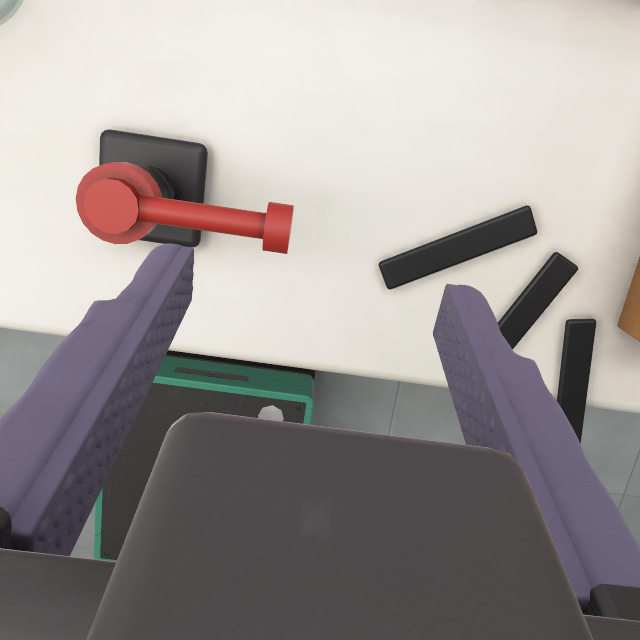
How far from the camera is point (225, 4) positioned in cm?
39.2

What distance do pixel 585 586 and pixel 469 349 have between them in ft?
0.21

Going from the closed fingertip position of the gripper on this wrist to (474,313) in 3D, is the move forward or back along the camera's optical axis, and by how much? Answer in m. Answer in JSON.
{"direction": "back", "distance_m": 0.019}

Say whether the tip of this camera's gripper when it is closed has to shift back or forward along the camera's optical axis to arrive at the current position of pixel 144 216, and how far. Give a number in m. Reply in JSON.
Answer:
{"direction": "forward", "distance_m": 0.177}

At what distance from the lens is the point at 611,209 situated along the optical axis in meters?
0.44

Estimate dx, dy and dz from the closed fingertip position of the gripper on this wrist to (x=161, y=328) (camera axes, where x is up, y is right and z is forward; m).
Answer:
(-0.010, -0.036, -0.034)

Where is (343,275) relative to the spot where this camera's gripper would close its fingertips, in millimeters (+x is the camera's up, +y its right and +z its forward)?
(26, 19, 284)

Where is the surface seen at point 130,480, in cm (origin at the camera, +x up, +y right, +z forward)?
(-31.1, -36.8, 113.4)

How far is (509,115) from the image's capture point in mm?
415

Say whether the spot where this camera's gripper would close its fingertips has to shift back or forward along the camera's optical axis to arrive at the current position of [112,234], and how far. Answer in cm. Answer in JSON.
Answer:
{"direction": "forward", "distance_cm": 18.6}

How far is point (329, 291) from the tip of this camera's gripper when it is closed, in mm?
288

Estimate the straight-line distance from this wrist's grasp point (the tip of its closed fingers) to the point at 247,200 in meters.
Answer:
0.28

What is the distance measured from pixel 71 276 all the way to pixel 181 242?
0.312 ft

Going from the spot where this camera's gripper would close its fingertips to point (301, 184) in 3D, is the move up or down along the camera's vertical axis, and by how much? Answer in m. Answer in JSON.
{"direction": "up", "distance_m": 0.091}

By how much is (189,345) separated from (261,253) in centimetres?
9.7

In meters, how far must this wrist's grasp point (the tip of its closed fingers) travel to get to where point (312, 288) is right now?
0.29

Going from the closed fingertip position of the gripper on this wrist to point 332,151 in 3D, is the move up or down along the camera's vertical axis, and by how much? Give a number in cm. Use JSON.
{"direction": "up", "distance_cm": 11.4}

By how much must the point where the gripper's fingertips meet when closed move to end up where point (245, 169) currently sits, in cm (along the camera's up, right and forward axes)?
(10.2, -5.4, 25.8)

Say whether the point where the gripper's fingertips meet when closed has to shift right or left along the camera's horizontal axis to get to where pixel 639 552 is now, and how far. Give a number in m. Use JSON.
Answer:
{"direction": "right", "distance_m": 0.048}

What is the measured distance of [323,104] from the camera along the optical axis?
0.41 m
